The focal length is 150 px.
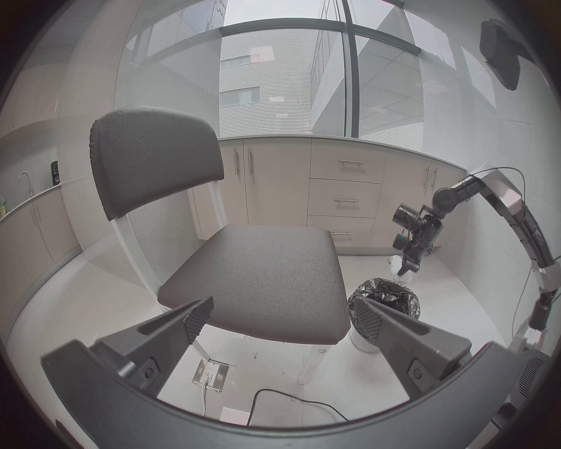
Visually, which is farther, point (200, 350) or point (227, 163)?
point (227, 163)

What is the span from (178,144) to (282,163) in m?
0.594

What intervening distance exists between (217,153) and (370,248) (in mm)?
1135

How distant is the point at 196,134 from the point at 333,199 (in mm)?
754

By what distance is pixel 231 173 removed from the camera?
838 mm

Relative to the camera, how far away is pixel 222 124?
1.187 m

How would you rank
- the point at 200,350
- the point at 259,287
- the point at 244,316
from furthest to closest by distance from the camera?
the point at 200,350
the point at 259,287
the point at 244,316

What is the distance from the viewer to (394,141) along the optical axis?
1.045 metres

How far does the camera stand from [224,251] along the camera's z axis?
0.367 meters

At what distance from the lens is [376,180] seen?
2.559ft

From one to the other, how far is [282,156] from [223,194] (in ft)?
1.402

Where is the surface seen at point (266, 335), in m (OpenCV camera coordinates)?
(-0.020, 0.162, 0.193)

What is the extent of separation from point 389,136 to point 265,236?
141.6 cm

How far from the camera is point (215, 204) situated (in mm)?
506

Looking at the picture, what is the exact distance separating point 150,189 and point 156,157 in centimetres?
6.5

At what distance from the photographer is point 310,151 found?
2.489 feet

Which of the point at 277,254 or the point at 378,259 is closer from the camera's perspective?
the point at 277,254

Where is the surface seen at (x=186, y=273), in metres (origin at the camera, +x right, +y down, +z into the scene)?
(-0.203, 0.104, 0.286)

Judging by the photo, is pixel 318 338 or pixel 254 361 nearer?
pixel 318 338

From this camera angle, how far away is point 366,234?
0.938m

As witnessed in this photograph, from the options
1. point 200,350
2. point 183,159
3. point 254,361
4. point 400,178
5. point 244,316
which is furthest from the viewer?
point 400,178

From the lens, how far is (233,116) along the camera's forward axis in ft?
3.776

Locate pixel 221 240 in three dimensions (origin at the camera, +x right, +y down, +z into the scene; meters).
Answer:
(-0.171, 0.045, 0.419)
